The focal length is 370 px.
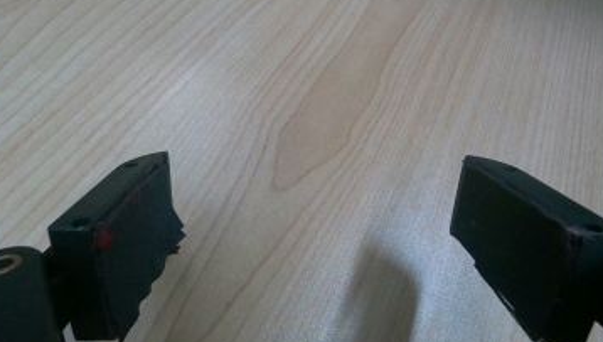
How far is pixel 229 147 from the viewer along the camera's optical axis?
0.12m

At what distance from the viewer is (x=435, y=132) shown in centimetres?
14.4

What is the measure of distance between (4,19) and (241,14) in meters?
0.10

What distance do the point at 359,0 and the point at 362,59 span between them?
4.1 centimetres

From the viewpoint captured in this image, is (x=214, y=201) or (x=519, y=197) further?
(x=214, y=201)

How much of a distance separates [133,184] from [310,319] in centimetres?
6.0

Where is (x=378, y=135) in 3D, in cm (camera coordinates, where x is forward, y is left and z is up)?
(13.8, -2.8, 1.3)

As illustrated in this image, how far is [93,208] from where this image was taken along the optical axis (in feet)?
0.21

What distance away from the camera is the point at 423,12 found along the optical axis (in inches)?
7.15

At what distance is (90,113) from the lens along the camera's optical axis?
0.402 feet

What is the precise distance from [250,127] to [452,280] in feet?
0.27

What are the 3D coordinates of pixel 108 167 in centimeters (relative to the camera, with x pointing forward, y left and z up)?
(11.4, 6.2, 0.1)

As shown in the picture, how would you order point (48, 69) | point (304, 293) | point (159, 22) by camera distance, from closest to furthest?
1. point (304, 293)
2. point (48, 69)
3. point (159, 22)

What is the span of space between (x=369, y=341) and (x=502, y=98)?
0.385 feet

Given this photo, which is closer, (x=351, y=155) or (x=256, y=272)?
(x=256, y=272)

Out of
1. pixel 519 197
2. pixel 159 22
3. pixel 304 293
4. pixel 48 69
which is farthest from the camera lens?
pixel 159 22

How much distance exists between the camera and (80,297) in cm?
6.1

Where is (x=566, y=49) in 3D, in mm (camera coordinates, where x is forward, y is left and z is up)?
(184, -129, 59)

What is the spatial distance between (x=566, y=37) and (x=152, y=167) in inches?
8.27

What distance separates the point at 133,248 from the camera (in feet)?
0.23

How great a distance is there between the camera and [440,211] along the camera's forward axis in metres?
0.13

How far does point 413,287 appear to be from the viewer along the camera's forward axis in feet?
0.37

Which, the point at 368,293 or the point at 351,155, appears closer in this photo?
the point at 368,293
